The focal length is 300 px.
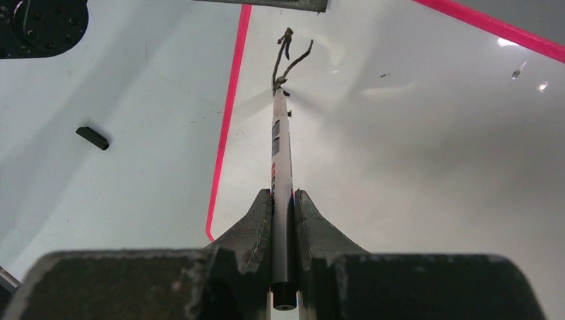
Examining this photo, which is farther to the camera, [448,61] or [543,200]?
[543,200]

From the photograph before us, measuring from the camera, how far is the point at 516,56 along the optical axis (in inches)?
5.58

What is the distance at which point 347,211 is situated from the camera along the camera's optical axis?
236 millimetres

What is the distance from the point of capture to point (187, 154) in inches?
15.04

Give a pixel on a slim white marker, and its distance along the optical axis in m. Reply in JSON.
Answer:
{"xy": [281, 174], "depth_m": 0.145}

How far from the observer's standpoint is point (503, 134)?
0.165m

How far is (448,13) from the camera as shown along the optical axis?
0.464 ft

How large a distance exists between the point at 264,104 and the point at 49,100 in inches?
13.82

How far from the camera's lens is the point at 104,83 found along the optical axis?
396 millimetres

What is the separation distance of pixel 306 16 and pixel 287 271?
13.2cm

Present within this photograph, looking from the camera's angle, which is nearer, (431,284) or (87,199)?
(431,284)

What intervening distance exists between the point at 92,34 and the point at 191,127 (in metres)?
0.187

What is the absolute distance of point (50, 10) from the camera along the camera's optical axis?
198 mm

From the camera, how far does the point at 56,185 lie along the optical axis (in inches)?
15.02

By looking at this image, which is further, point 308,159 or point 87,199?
point 87,199

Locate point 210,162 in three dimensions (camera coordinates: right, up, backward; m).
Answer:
(-0.089, -0.004, -0.380)

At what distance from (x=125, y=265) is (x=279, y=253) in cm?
7.5

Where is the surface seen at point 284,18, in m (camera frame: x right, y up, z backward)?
(0.001, 0.079, -0.168)
